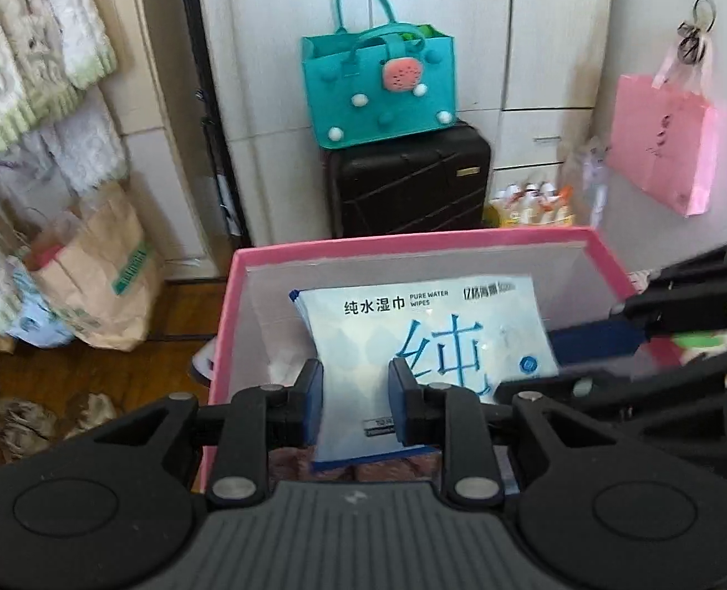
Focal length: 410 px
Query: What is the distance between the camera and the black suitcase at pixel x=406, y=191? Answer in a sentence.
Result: I'd estimate 829 mm.
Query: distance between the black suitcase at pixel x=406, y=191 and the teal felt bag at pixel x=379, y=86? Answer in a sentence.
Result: I'd say 225 mm.
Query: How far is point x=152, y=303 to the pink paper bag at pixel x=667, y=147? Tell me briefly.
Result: About 1311 mm, straight-line.
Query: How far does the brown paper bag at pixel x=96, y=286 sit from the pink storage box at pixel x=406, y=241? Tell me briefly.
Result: roughly 849 mm
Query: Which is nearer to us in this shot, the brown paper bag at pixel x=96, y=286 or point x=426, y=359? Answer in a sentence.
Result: Point x=426, y=359 is closer.
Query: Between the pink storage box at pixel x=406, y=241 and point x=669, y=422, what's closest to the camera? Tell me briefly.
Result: Point x=669, y=422, by the look of it.
